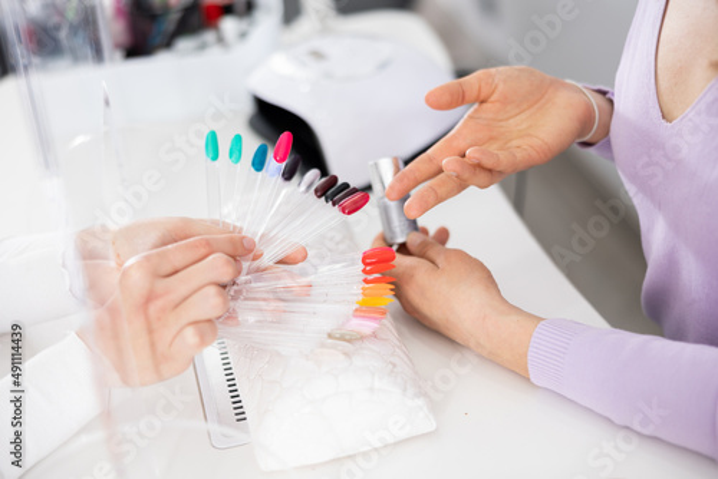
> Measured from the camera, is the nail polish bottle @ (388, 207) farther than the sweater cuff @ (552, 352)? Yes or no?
yes
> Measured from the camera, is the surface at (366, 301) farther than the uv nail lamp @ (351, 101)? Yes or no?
no
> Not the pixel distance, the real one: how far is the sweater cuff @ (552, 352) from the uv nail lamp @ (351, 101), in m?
approximately 0.418 metres
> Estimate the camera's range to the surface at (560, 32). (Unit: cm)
approximately 118.4 centimetres
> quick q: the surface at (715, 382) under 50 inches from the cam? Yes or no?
yes
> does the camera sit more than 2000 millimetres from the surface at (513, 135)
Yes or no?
no
